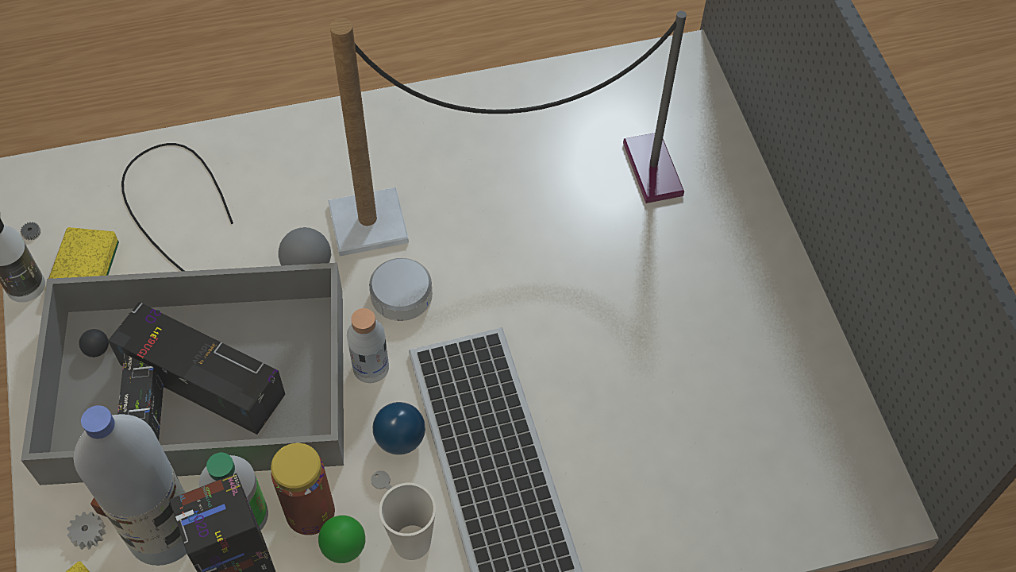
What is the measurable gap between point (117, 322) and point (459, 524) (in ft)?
1.810

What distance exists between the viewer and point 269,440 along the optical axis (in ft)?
4.954

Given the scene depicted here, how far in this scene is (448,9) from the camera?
9.623 feet

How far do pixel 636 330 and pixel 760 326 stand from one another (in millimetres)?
172

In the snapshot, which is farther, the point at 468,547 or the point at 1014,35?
the point at 1014,35

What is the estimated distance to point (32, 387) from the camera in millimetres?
1544

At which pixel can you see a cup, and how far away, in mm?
[407,518], 1513 mm

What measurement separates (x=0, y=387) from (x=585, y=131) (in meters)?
1.278

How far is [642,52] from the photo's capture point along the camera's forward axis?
1.962 m

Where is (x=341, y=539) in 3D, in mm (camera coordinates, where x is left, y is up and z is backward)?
(197, -299, -1465)

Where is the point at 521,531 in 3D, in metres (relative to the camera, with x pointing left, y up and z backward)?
(-0.017, -0.300, -1.513)

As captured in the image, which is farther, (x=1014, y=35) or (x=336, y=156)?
(x=1014, y=35)

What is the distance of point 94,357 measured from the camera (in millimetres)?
1637

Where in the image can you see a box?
(200, 367)

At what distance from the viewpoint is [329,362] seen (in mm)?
1651

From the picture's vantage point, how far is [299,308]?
1.695m

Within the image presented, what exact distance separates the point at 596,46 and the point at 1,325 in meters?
1.430

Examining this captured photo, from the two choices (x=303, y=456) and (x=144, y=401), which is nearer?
(x=303, y=456)

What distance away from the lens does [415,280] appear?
168.5cm
